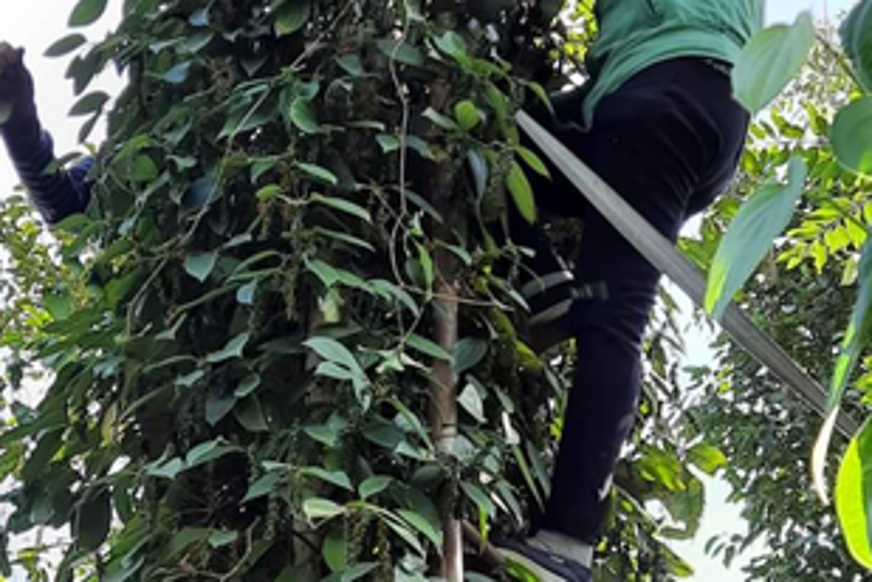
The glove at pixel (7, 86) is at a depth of 413 cm.
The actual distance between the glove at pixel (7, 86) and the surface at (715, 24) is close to 140 cm.
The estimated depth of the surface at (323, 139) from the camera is 346 cm.
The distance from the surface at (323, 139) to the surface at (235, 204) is 18 cm.
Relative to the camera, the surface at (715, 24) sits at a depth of 371 cm.
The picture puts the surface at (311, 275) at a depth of 332 cm.
